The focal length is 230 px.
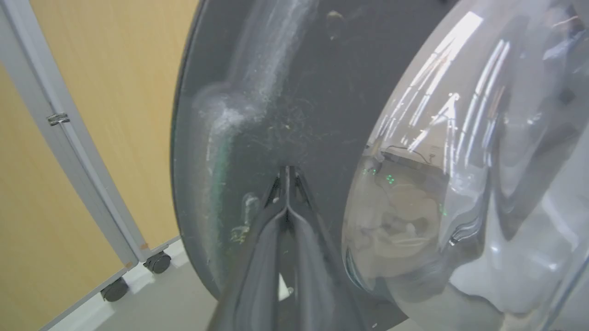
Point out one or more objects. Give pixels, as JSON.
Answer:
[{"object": "washing machine door", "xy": [299, 105]}, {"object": "glass bowl", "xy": [459, 184]}]

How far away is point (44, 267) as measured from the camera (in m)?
0.440

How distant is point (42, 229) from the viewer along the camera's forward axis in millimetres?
424
